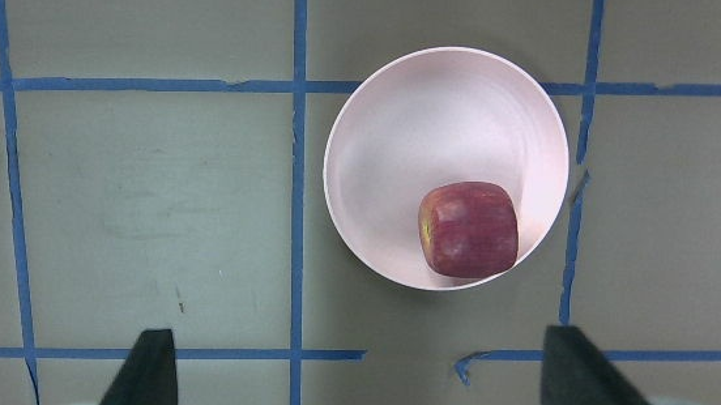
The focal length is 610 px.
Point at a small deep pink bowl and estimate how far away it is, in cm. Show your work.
Pixel: (447, 115)
Opposite edges: (324, 168), (567, 168)
Span in pixels = 567 - 324 = 243 px
Real span: about 19.4 cm
Depth = focal length * real span / span in pixels = 610 * 19.4 / 243 = 48.7 cm
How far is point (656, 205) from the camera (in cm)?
52.2
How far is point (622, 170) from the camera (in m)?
0.515
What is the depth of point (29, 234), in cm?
51.9
